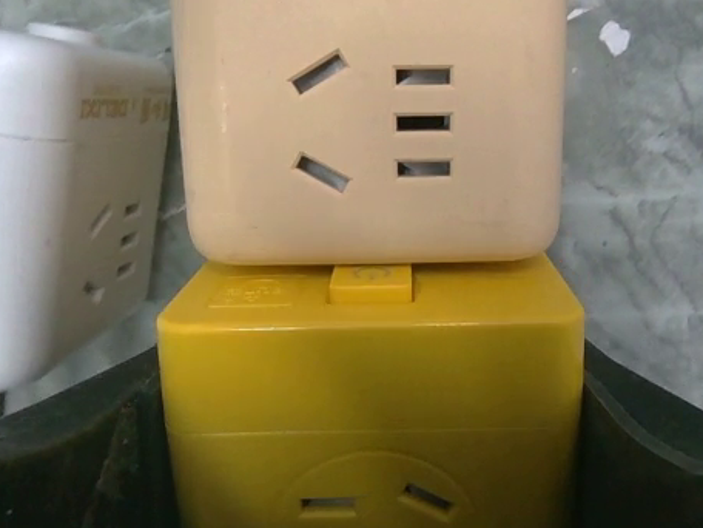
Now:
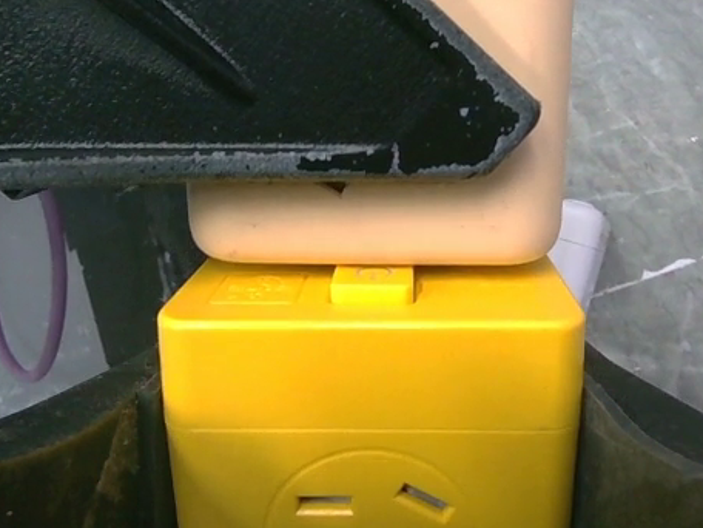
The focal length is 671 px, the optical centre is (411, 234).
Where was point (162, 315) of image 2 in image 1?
moved
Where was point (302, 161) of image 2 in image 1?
moved
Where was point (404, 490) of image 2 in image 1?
moved
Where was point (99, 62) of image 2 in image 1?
out of view
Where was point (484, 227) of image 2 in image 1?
moved
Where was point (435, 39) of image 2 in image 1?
moved
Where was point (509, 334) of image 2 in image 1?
moved
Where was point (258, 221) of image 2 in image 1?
moved
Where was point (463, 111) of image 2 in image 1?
moved
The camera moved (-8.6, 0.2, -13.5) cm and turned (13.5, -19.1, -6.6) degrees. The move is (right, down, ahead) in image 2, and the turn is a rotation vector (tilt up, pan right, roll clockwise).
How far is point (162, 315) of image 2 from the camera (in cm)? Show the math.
Match in image 1: it moved, so can't triangulate
Depth by eye ≈ 8.8 cm
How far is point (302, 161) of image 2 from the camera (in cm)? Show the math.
Match in image 1: it moved, so can't triangulate
Depth by eye ≈ 8.3 cm
